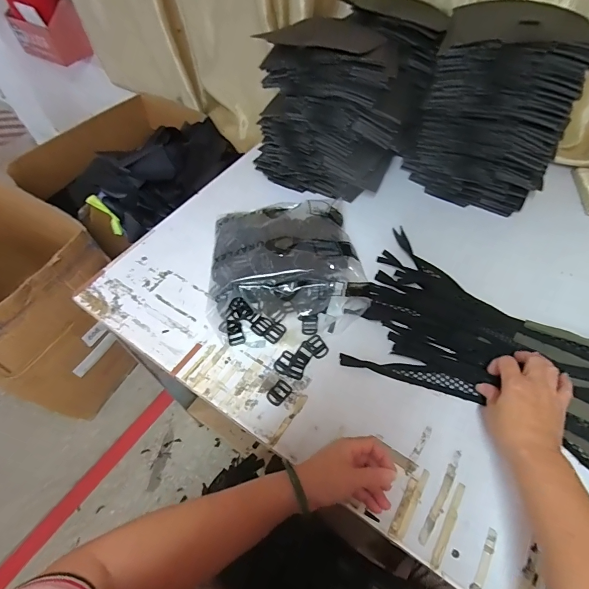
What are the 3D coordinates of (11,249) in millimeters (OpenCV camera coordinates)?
(-1214, -193, 1557)

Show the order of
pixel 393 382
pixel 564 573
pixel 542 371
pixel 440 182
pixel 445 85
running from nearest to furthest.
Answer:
pixel 564 573
pixel 542 371
pixel 393 382
pixel 445 85
pixel 440 182

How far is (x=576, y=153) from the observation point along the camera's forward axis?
2.526ft

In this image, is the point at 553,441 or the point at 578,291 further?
the point at 578,291

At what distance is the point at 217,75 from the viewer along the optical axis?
118.2cm

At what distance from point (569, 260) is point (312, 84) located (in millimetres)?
551

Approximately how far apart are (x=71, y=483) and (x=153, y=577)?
3.541 feet

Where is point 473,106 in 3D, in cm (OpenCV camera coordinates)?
(29.2, -30.7, 59.2)

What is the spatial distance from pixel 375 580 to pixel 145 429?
99.8cm

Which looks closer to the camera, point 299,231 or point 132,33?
point 299,231

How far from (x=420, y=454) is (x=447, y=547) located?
101 mm

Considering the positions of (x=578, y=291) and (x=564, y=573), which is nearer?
(x=564, y=573)

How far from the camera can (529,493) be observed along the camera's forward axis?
36.6 centimetres

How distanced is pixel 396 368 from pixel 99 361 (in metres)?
1.00

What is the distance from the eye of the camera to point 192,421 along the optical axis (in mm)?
1232

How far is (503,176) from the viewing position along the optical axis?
661mm

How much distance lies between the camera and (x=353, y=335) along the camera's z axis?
22.82 inches

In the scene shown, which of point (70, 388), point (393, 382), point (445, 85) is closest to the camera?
point (393, 382)

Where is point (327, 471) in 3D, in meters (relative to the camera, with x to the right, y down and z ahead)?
(0.038, 0.205, 0.419)

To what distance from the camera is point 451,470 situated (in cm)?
46.6

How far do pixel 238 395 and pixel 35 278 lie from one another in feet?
2.22

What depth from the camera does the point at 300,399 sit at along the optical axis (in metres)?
0.53

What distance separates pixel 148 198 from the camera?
955 millimetres
